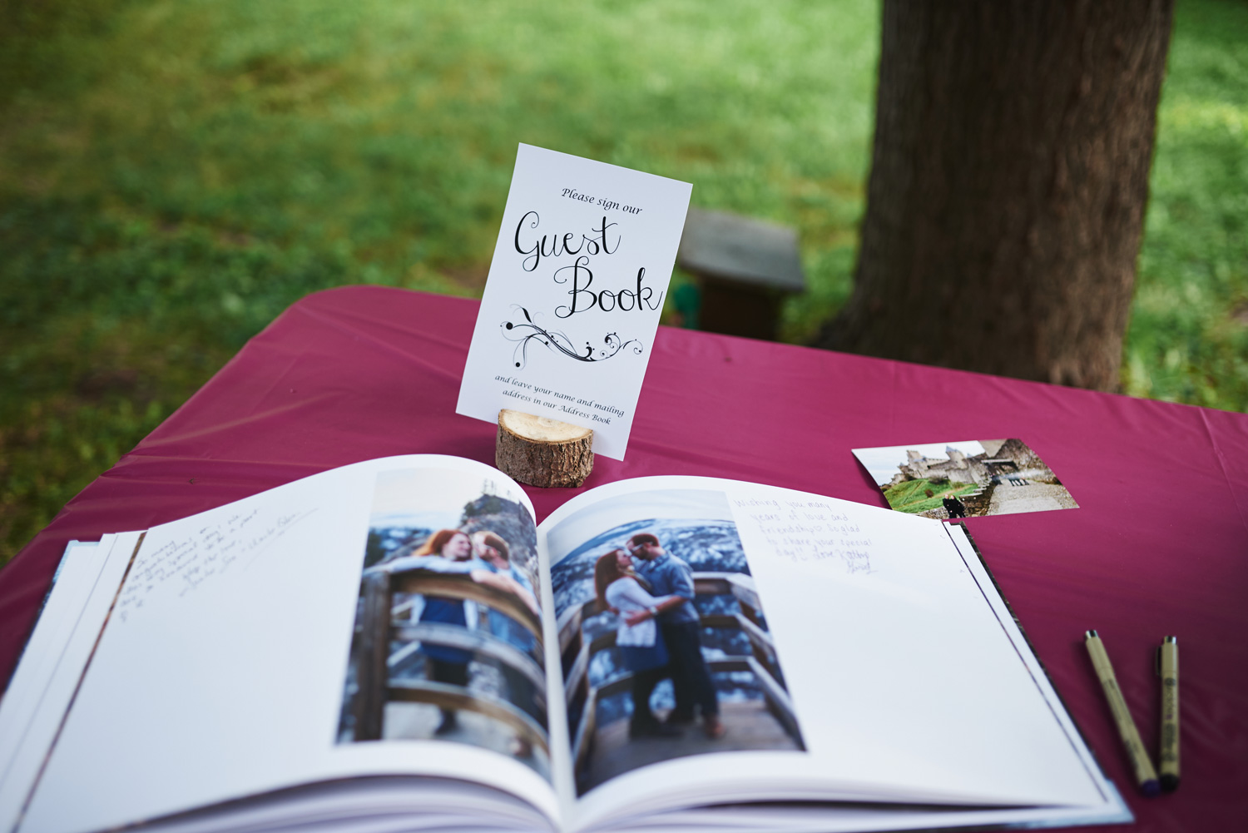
Prompt: From the camera's point of view, which is nearer: the printed photograph in book @ (448, 618) or the wooden log card holder @ (543, 450)?
Response: the printed photograph in book

Prompt: Give me the longest visible dimension of the castle photo @ (966, 478). Measure in inches. Round it. Spell it out.
Response: six inches

Prompt: Length of the guest book sign card @ (573, 295)? Measure in inches. Round it. Spell it out.
Response: seven inches

Prompt: how wide the guest book sign card @ (573, 295) is? Measure in inches. Round it. Spell it out.
Response: five inches

